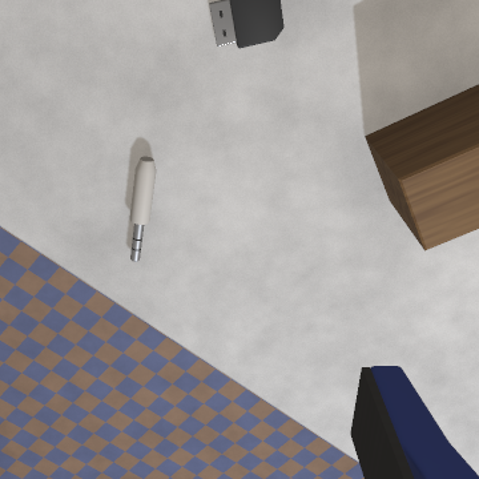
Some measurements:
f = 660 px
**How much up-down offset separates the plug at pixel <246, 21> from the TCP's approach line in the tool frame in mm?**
The plug at pixel <246, 21> is 9 millimetres up.

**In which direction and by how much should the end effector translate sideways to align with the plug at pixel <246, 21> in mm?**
Roughly 48 millimetres to the right for the plug at pixel <246, 21>.

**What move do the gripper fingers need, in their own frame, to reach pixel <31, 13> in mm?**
71 millimetres to the left, 12 millimetres up and 295 millimetres forward from the fingertips.

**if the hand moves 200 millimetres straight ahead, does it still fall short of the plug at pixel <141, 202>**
Yep.

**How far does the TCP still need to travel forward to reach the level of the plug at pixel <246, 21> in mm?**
About 289 millimetres.

